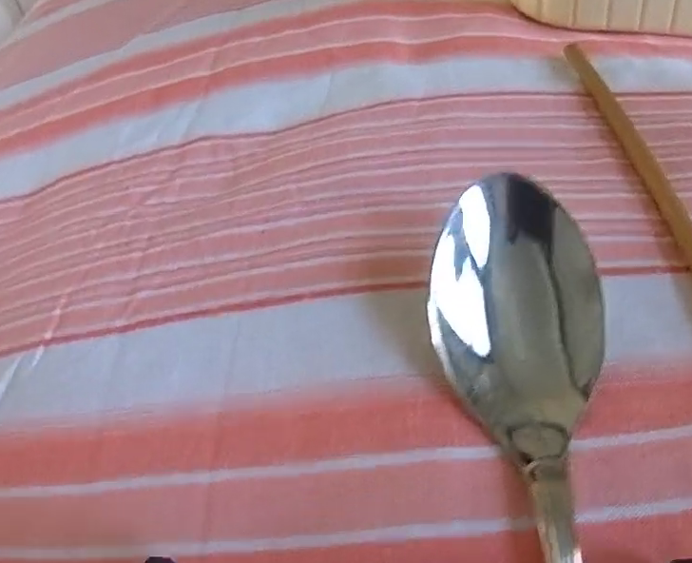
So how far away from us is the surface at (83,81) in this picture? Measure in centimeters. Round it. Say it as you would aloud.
twenty-seven centimetres
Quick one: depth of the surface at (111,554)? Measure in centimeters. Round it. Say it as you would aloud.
twelve centimetres
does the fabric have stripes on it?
yes, it has stripes running across it.
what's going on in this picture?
it's a close view of a shiny metal spoon over a striped pink and white cloth, with a thin brown stick and part of a cream-colored object near the top right.
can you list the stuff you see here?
there's a metal spoon, a striped cloth, a thin brown stick and part of a cream-colored object.
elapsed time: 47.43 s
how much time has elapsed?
47.43 seconds have elapsed.
